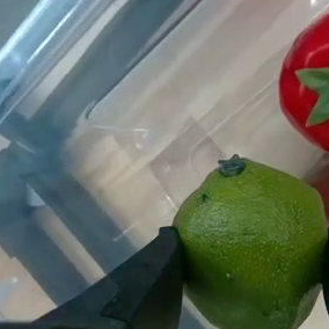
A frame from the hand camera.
**Any idea how far point <78, 143> is from the lime at <249, 248>?**
229 mm

**Camera-to-lime at <249, 248> range?**
85 mm

**Estimate the depth separation of point <7, 100> relative to point <262, 283>.**
44 mm

**Determine whether point <321, 246> is positioned at a distance of less than 210 mm from the camera.**
yes

